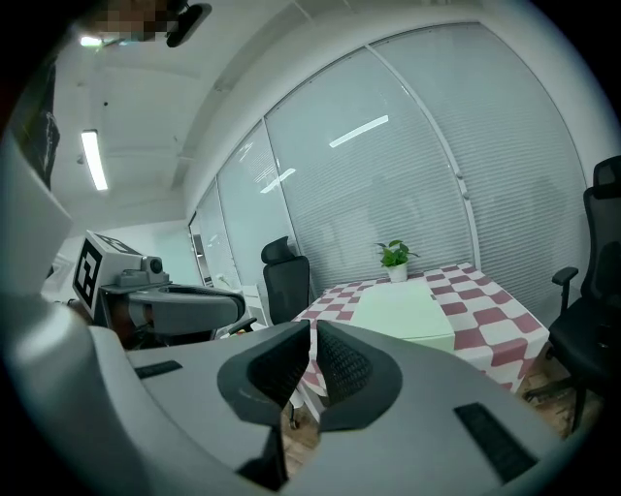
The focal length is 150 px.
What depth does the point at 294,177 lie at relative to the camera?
1066 millimetres

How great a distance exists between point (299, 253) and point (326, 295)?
1.425ft

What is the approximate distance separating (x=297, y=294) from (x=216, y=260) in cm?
176.9

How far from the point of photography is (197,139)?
202.1 cm

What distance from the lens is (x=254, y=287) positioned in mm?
1312

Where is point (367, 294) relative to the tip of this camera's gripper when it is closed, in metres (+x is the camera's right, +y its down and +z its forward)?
(0.217, 0.126, 0.411)

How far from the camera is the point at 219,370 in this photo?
0.141 ft

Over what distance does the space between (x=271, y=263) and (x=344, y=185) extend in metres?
0.830

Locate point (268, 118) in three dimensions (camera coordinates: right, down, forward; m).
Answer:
(-0.418, -1.251, 1.116)

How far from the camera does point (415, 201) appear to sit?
2.219ft

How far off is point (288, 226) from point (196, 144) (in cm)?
298.6

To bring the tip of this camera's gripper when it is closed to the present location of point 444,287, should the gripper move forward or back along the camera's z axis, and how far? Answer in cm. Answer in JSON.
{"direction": "forward", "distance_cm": 33.9}

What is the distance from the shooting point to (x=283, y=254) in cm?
106.0

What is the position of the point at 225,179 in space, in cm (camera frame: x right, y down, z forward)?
(-110.3, -87.5, 162.6)

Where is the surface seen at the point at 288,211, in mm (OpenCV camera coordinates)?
(-182, -287, 1141)

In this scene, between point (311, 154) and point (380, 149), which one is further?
point (311, 154)

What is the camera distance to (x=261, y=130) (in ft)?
3.840

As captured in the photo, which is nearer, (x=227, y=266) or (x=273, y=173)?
(x=273, y=173)

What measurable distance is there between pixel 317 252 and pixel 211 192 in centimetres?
201.3

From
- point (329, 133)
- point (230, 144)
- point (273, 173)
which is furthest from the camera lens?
point (230, 144)

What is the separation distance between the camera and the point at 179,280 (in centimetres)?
256.6

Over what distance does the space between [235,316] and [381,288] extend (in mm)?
541

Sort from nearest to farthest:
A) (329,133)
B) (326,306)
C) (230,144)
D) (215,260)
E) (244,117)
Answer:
(326,306) < (329,133) < (244,117) < (230,144) < (215,260)

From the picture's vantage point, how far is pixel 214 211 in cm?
188.9

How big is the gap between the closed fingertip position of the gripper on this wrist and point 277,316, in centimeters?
115.1

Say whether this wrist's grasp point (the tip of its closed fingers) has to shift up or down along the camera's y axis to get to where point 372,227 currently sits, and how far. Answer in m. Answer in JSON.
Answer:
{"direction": "up", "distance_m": 0.176}

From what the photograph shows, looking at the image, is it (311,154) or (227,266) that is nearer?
(311,154)
